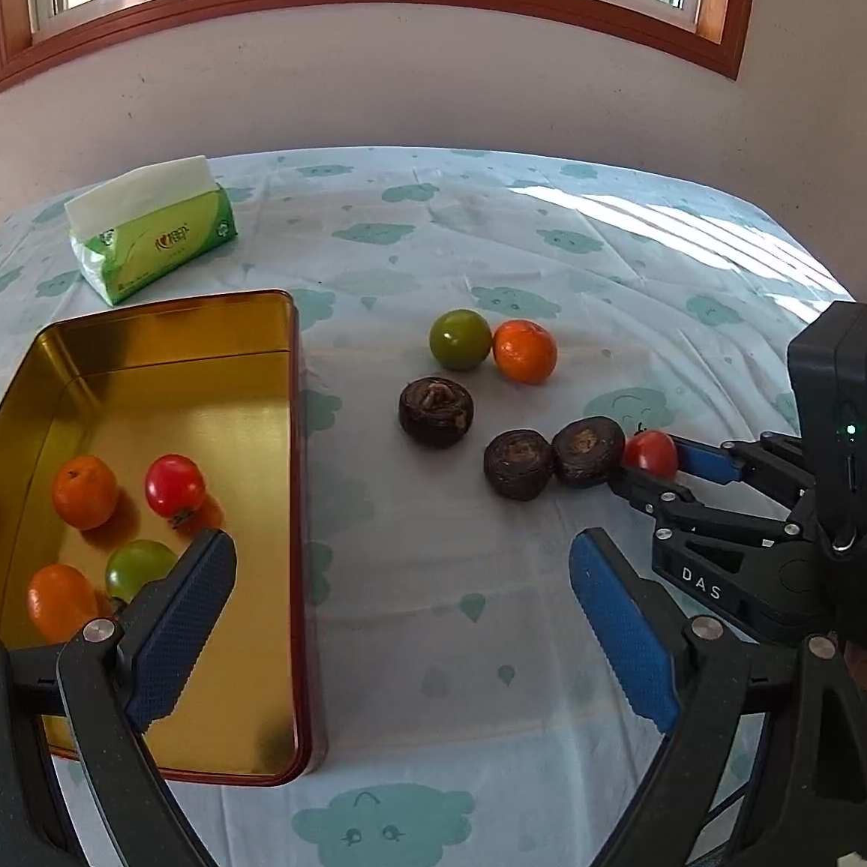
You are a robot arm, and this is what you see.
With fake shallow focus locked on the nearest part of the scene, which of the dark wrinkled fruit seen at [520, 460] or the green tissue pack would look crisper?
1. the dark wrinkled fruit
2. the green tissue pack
1.
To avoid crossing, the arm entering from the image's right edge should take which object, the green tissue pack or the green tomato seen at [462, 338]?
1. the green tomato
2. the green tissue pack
1.
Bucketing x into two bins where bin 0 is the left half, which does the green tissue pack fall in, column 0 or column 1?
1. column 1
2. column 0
2.
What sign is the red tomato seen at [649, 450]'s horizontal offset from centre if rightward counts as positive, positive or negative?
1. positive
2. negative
1.
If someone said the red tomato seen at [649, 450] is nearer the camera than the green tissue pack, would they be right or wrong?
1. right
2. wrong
1.
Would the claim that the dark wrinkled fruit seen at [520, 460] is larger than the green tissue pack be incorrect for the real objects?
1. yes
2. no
1.
